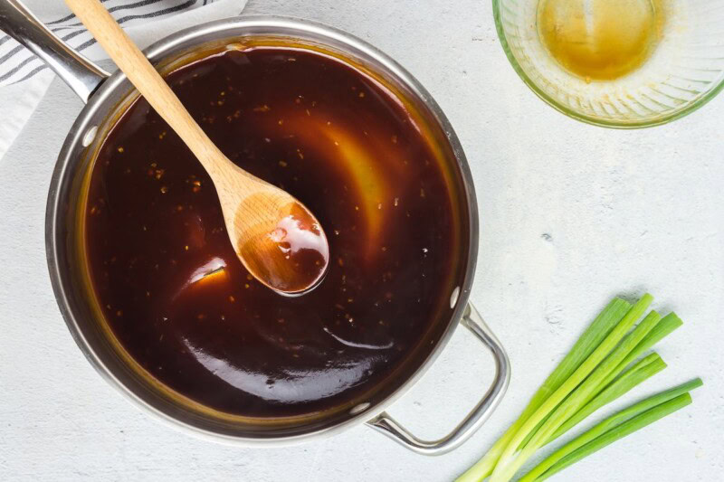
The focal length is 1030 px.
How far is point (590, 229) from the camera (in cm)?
66.7
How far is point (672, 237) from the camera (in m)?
0.672
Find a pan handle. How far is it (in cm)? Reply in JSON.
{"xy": [472, 415], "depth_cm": 60.5}
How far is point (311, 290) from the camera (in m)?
0.598
